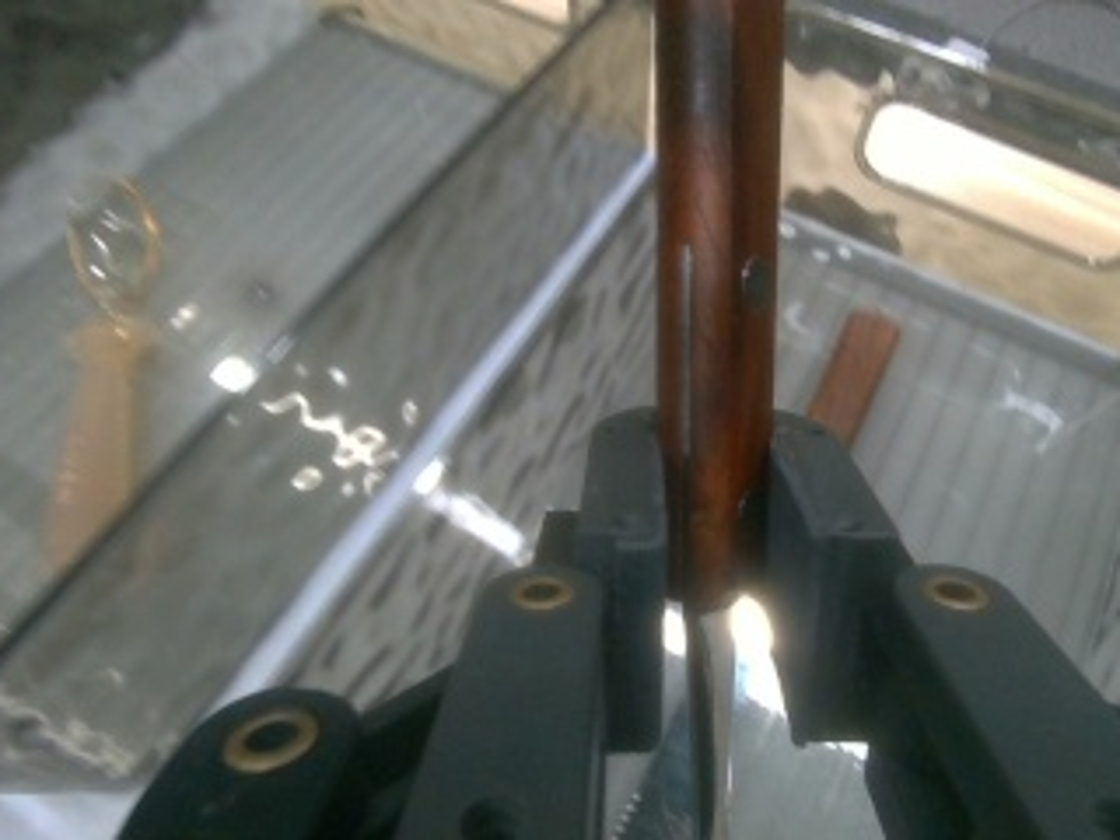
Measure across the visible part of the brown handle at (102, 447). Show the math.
Actual size ≈ 2.0 cm
Edges: (65, 442), (131, 451)
Size in the image = √((131 - 65)² + (451 - 442)²) = 67 px
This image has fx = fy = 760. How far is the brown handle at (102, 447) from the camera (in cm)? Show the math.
Depth = focal length · actual size / size in the image = 760 · 2.0 / 67 = 22.7 cm
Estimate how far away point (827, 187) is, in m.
0.25
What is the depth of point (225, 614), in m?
0.18
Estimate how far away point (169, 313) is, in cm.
24.1
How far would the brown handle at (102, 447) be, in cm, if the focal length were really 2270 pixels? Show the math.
Depth = focal length · actual size / size in the image = 2270 · 2.0 / 67 = 67.8 cm
